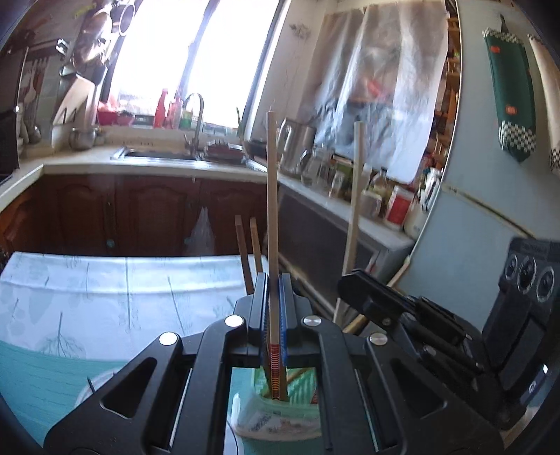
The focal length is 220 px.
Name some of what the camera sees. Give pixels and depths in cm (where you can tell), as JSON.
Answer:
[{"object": "pale leaf-print cloth", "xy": [105, 287], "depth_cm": 27.6}, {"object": "fridge", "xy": [490, 228]}, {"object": "pale chopstick", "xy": [272, 210], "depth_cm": 11.3}, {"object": "green utensil holder", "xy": [277, 413]}]

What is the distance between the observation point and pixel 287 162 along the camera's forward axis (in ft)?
3.452

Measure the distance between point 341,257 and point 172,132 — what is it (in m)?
1.140

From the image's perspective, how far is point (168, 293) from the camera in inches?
12.95

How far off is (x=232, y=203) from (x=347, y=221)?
0.496 m

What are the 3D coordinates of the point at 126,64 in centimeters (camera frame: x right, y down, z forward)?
(-94.5, -99.4, 84.0)

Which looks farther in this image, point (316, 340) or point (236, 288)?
point (236, 288)

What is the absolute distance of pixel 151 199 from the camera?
28.38 inches

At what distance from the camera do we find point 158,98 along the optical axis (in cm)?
101.0

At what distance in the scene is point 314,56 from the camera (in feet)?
3.946

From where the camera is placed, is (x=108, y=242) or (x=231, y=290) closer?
(x=231, y=290)

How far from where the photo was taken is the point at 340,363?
0.180ft

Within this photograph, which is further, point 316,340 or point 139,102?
point 139,102

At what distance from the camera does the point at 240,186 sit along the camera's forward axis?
2.986 feet

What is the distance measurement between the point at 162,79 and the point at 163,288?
1347mm

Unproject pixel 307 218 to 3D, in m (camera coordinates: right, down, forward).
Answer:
(0.124, -0.009, 0.827)

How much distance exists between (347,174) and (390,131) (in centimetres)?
31.0

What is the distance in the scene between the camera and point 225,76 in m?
1.222
